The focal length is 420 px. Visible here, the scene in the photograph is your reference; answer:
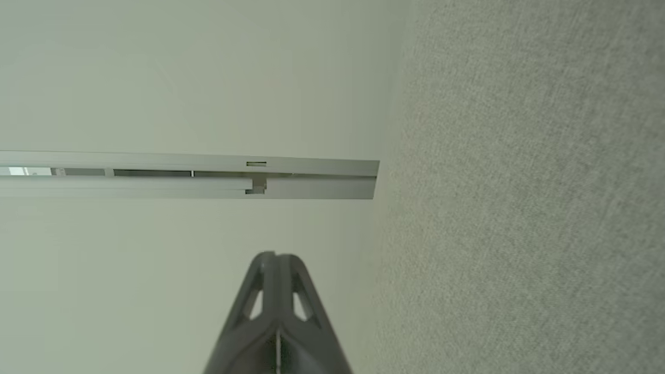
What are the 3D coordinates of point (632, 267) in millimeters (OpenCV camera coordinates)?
(104, 28, 160)

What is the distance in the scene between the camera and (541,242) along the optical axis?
204 millimetres

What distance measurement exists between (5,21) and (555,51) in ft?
2.216

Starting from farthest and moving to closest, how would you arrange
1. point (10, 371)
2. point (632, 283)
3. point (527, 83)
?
point (10, 371) > point (527, 83) > point (632, 283)

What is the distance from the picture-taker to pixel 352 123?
0.715 metres

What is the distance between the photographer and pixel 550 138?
8.00 inches

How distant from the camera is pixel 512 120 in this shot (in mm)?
230

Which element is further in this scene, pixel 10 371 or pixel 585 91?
pixel 10 371

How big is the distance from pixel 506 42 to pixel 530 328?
0.143 m

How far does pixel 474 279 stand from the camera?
254mm

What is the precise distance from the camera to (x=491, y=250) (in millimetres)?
239

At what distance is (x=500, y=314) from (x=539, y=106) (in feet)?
0.339

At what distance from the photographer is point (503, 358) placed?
22.4 centimetres

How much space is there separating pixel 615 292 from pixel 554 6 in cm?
12.4

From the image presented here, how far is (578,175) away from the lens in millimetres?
187

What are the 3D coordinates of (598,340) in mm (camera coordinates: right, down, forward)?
(100, 59, 170)

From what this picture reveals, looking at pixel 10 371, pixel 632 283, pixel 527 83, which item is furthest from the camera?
pixel 10 371

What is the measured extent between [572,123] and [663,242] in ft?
0.199

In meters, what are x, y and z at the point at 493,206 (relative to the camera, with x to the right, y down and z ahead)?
(0.084, 0.011, 0.241)

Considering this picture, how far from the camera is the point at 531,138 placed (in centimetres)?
21.5

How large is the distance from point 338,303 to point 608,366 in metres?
0.695

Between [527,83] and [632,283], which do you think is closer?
[632,283]
